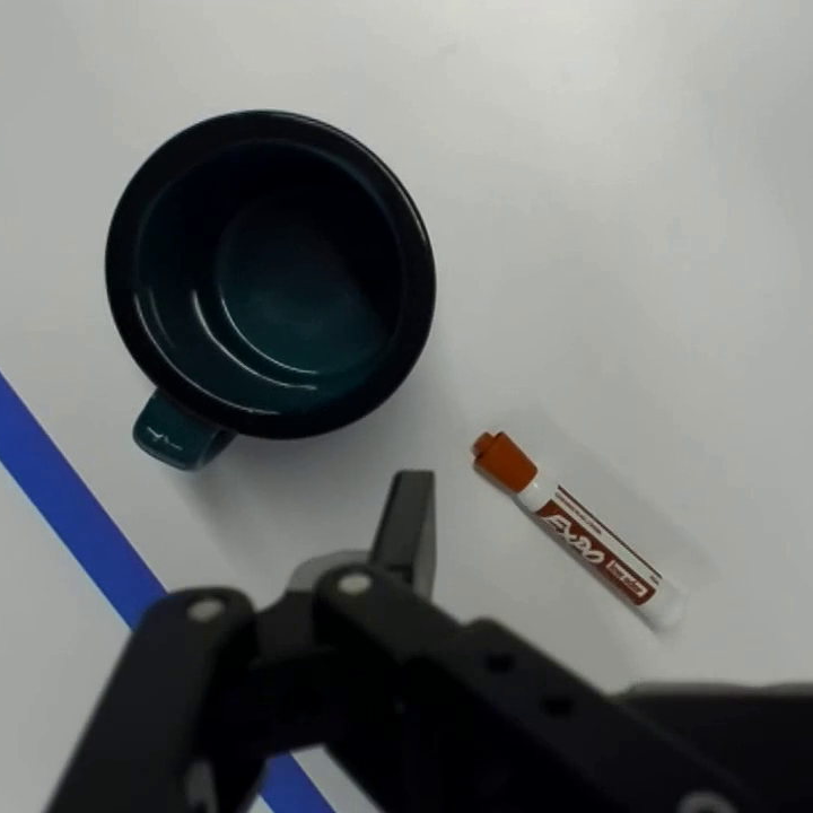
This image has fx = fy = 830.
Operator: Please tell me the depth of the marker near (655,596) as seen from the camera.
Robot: 38.2 cm.
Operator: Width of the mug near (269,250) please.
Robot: 10.3 cm.
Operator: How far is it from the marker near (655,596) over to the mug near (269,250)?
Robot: 22.8 cm.
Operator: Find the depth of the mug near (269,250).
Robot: 33.5 cm.
